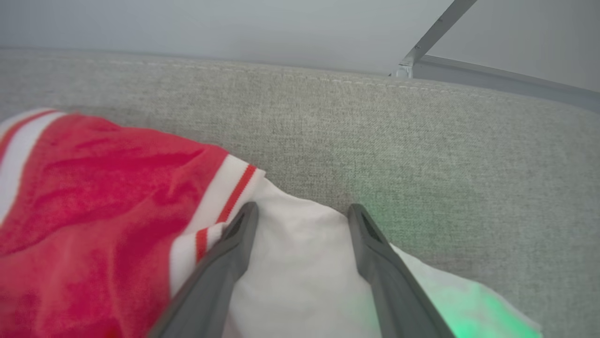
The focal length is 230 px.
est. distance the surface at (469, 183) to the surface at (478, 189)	0.007 m
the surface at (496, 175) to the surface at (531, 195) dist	0.029 m
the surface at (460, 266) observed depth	0.121 m
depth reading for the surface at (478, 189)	0.126 m
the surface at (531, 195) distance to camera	0.131 m
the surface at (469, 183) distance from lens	0.125 m
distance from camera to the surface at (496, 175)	0.128 m
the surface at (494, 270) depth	0.124 m
